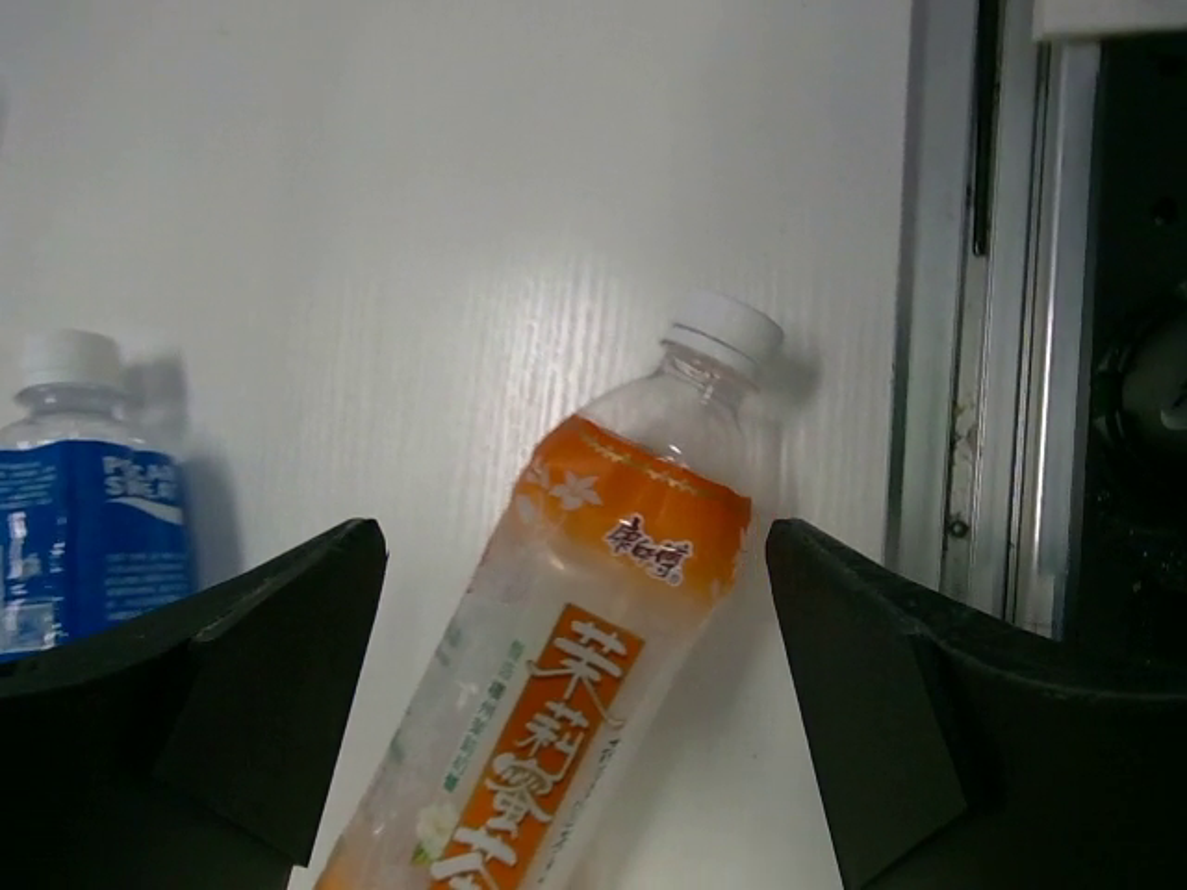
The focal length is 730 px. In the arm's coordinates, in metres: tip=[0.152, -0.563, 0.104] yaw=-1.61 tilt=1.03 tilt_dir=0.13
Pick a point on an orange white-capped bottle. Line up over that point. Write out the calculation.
Orange white-capped bottle: pixel (603, 575)
Spot straight below the gripper: (597, 535)
Gap right in the picture ≈ 0.001 m
Gap up in the picture ≈ -0.010 m
Picture right, in the arm's axes = (cos(yaw), sin(yaw)) = (cos(-1.61), sin(-1.61)) = (-0.039, -0.999)
Picture up, in the arm's axes = (-sin(yaw), cos(yaw)) = (0.999, -0.039)
Move = gap right · picture right + gap up · picture up = 0.001 · (-0.039, -0.999) + (-0.010) · (0.999, -0.039) = (-0.010, -0.001) m
Goal = tip + move = (0.152, -0.563) + (-0.010, -0.001) = (0.142, -0.564) m
Distance to move = √((-0.010)² + (-0.001)²) = 0.010 m
Already lined up (within 0.02 m)? 0.010 < 0.02, so yes
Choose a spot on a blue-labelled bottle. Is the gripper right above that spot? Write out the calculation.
Blue-labelled bottle: pixel (93, 505)
Spot straight below the gripper: (597, 535)
Gap right in the picture ≈ -0.168 m
Gap up in the picture ≈ 0.009 m
Picture right, in the arm's axes = (cos(yaw), sin(yaw)) = (cos(-1.61), sin(-1.61)) = (-0.039, -0.999)
Picture up, in the arm's axes = (-sin(yaw), cos(yaw)) = (0.999, -0.039)
Move = gap right · picture right + gap up · picture up = -0.168 · (-0.039, -0.999) + 0.009 · (0.999, -0.039) = (0.016, 0.167) m
Goal = tip + move = (0.152, -0.563) + (0.016, 0.167) = (0.168, -0.396) m
Distance to move = √(0.016² + 0.167²) = 0.168 m
Lined up (within 0.02 m)? 0.168 ≥ 0.02, so no
